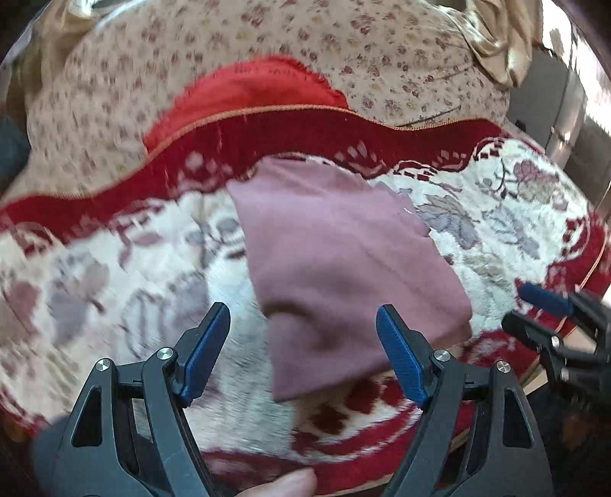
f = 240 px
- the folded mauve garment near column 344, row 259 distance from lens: 19.1 centimetres.
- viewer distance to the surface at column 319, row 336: 17.1 centimetres.
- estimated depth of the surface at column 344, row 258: 19.2 centimetres.
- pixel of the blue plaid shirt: Not in frame.
